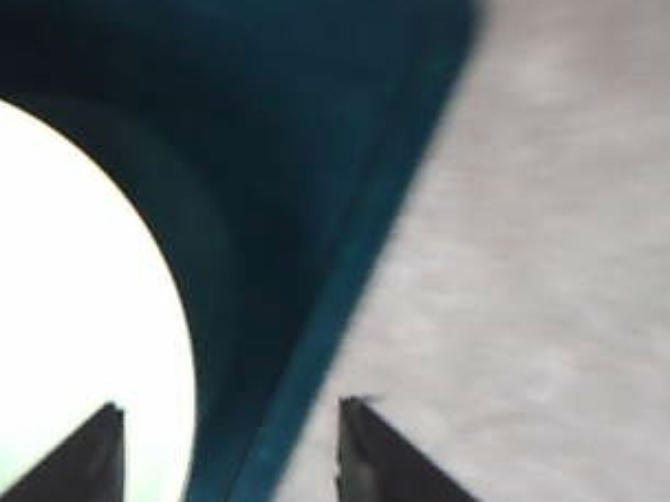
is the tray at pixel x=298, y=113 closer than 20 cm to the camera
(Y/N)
N
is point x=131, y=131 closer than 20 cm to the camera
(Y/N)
N
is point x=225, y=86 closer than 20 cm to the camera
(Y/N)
N
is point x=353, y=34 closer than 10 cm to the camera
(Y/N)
N
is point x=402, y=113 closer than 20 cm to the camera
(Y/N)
N
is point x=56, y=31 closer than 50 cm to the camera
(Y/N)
Y
